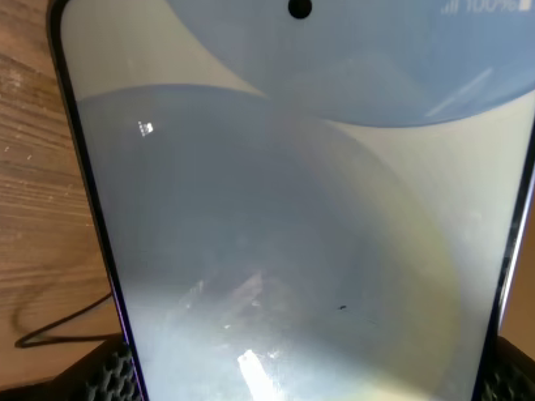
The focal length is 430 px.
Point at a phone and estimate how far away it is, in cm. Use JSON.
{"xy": [309, 111], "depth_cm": 6.4}
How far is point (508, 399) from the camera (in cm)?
7.9
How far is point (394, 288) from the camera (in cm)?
7.7
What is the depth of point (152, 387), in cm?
9.0
